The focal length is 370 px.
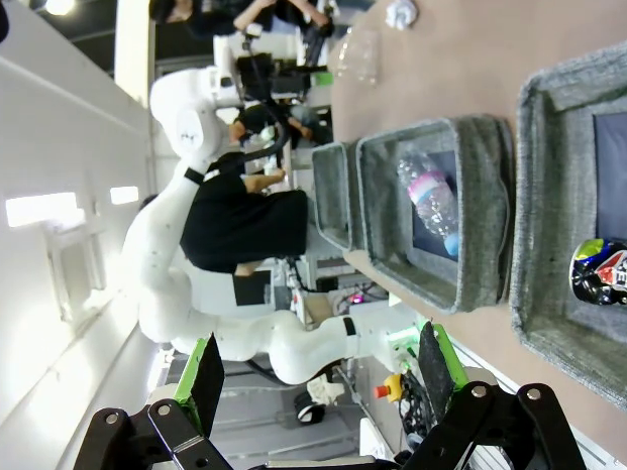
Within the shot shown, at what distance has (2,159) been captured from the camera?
1.690m

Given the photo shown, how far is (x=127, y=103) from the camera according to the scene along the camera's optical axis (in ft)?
15.097

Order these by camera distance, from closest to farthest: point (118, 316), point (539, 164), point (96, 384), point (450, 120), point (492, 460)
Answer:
1. point (539, 164)
2. point (450, 120)
3. point (492, 460)
4. point (96, 384)
5. point (118, 316)

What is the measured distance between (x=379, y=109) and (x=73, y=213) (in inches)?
115.43

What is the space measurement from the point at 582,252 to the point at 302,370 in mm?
718

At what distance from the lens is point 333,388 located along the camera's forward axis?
3.510 metres

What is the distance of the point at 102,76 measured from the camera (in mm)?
3579

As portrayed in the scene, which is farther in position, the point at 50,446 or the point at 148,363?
the point at 148,363

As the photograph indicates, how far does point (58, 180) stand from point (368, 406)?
376.7 cm

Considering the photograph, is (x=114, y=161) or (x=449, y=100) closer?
(x=449, y=100)

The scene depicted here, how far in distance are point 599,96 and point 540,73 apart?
0.050 meters

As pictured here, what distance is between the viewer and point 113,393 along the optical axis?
271.1cm

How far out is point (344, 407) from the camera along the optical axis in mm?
3952

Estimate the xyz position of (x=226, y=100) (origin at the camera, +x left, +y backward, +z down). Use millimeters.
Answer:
(158, -634, -247)

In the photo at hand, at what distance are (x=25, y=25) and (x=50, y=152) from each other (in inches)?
42.15

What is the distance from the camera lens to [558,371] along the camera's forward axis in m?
0.308

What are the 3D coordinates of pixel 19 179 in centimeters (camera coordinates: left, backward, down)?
(194.9, -188.8, -38.6)

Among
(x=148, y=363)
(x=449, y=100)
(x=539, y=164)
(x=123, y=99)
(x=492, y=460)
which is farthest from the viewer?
(x=123, y=99)

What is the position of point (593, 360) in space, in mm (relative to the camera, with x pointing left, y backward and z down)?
(-206, -205, 91)

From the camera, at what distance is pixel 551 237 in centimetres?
28.0

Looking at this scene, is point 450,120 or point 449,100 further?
point 449,100

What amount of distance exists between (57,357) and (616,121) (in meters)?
2.808

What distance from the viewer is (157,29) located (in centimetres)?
535.8
